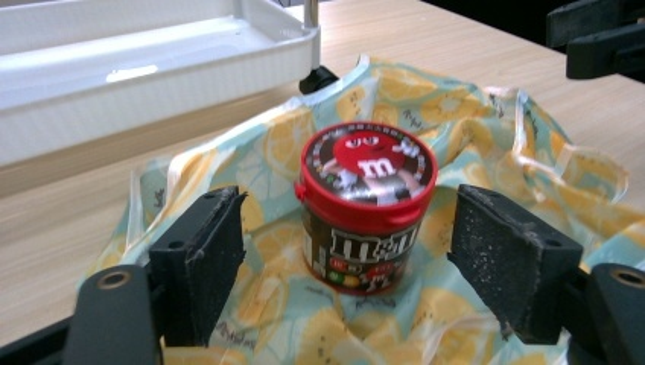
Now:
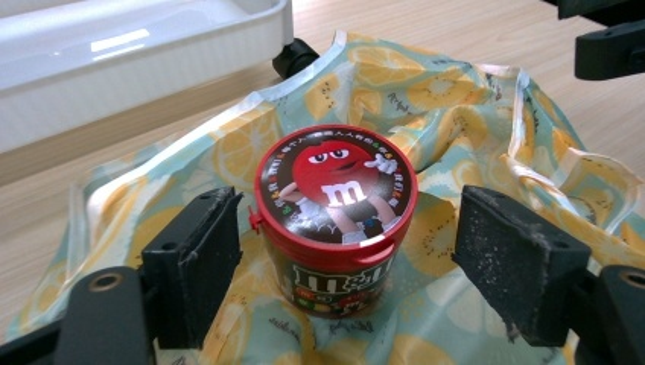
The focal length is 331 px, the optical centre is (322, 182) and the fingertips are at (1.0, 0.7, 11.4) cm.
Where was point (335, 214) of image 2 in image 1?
[370, 182]
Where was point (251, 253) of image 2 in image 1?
[283, 240]
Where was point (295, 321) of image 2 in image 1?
[328, 290]
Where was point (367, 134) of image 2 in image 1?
[392, 128]
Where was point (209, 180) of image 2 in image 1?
[258, 163]
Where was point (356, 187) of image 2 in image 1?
[387, 163]
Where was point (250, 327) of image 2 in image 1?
[287, 294]
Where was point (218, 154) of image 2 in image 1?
[268, 140]
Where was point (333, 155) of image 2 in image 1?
[366, 141]
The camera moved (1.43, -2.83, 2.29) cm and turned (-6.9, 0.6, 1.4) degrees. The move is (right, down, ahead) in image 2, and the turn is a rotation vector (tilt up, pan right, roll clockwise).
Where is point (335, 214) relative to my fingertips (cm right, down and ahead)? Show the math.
In image 1: (370, 182)
Lens distortion: small
Without the rotation = (370, 182) rotated by (6.9, -0.6, -1.4) degrees = (366, 141)
Disparity in y = 141 - 214 = -73 px
Pixels from centre = 141 - 182 = -41 px
Depth = (focal length × move down - pixels from centre × move ahead) / disparity = (331 × (-2.83) - (-41) × 2.29) / (-73) = (-936.73 - (-93.89)) / (-73) = -842.84 / (-73) = 11.5 cm
Right of the camera = (x - centre x) × depth / focal length = (335 - 322) × 11.5 / 331 = 0.5 cm
Down from the camera = (y - centre y) × depth / focal length = (214 - 182) × 11.5 / 331 = 1.1 cm
Offset = (right, down, depth) - fingertips = (0.5, 1.1, 11.5) - (1.0, 0.7, 11.4) = (-0.5, 0.4, 0.1) cm
Would the fingertips close on that exact spot? yes
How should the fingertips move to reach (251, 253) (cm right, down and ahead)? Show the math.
In image 1: (283, 240)
Lens distortion: small
Without the rotation = (283, 240) rotated by (6.9, -0.6, -1.4) degrees = (281, 201)
Disparity in y = 201 - 253 = -52 px
Pixels from centre = 201 - 182 = 19 px
Depth = (focal length × move down - pixels from centre × move ahead) / disparity = (331 × (-2.83) - 19 × 2.29) / (-52) = (-936.73 - 43.51) / (-52) = -980.24 / (-52) = 18.9 cm
Right of the camera = (x - centre x) × depth / focal length = (251 - 322) × 18.9 / 331 = -4.1 cm
Down from the camera = (y - centre y) × depth / focal length = (253 - 182) × 18.9 / 331 = 4.1 cm
Offset = (right, down, depth) - fingertips = (-4.1, 4.1, 18.9) - (1.0, 0.7, 11.4) = (-5.1, 3.4, 7.5) cm
Would the fingertips close on that exact spot? no
